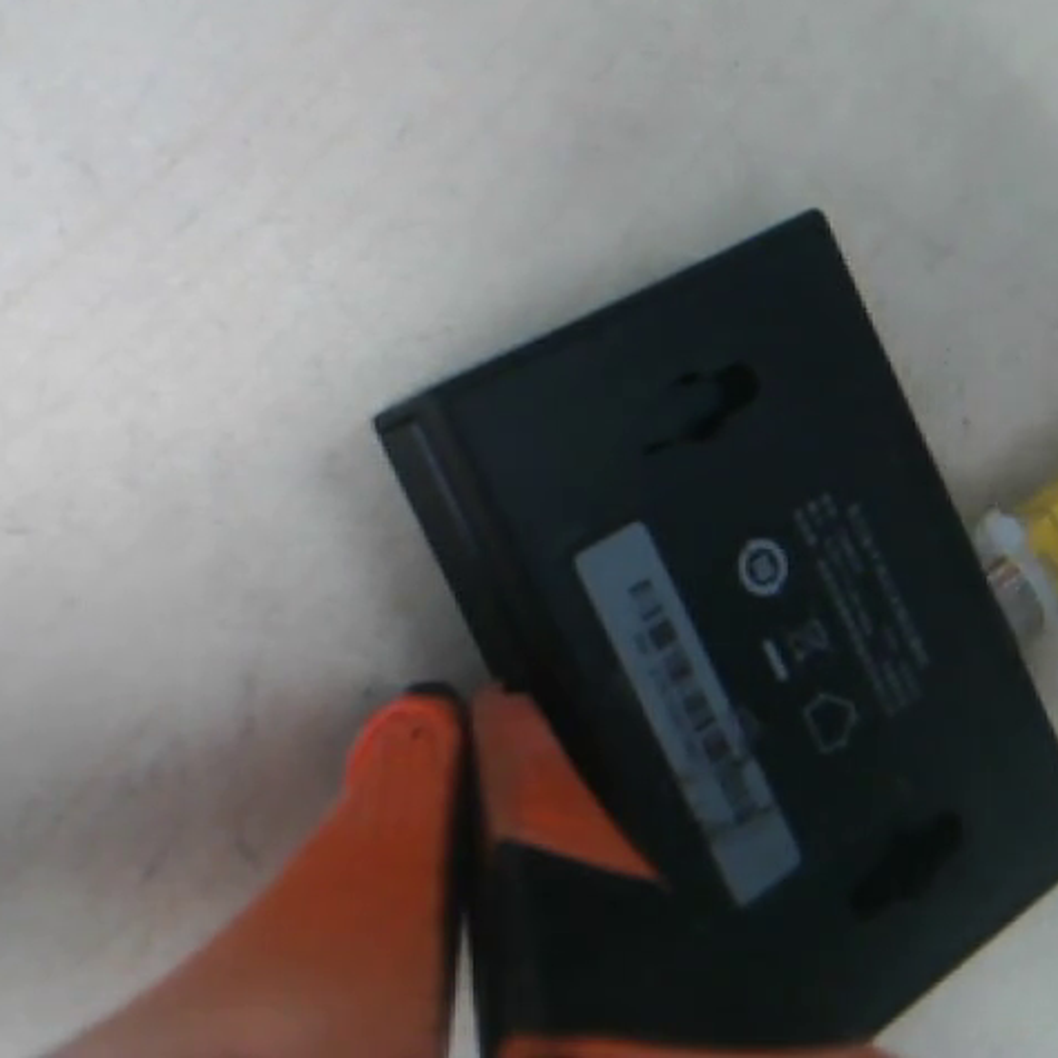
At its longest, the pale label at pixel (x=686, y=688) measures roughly 1.6 inches.
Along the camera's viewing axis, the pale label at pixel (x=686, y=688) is 4.2 inches out.
